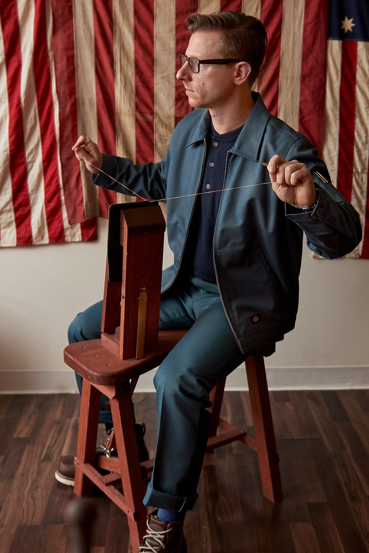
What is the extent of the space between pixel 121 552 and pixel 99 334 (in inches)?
26.6

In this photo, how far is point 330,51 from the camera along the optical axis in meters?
2.74

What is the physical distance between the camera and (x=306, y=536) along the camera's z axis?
2137 millimetres

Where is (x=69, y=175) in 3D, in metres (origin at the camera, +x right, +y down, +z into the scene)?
(-0.50, -0.43, 2.86)

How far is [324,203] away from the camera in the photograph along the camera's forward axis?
1.76m

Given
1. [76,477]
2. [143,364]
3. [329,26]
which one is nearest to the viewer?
[143,364]

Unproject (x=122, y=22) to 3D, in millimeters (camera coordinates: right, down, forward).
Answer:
(-255, -1038, 2700)

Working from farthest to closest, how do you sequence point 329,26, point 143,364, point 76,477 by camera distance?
point 329,26 → point 76,477 → point 143,364

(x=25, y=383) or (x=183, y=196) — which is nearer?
(x=183, y=196)

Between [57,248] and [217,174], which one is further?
[57,248]

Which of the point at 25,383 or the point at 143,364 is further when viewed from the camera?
the point at 25,383

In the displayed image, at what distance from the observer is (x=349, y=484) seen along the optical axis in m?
2.42

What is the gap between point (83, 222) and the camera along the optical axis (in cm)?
292

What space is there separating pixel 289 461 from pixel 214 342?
848mm

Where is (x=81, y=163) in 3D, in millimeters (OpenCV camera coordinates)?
(-432, -470, 2770)

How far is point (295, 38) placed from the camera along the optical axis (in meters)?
2.71

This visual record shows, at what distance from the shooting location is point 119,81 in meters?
2.76

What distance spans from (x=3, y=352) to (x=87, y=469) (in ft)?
3.54

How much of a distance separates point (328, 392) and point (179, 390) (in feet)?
4.79

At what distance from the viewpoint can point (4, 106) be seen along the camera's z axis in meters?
2.78

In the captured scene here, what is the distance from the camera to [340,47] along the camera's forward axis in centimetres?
273

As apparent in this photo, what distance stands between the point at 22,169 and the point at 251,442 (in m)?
1.48

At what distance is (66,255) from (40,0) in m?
1.08
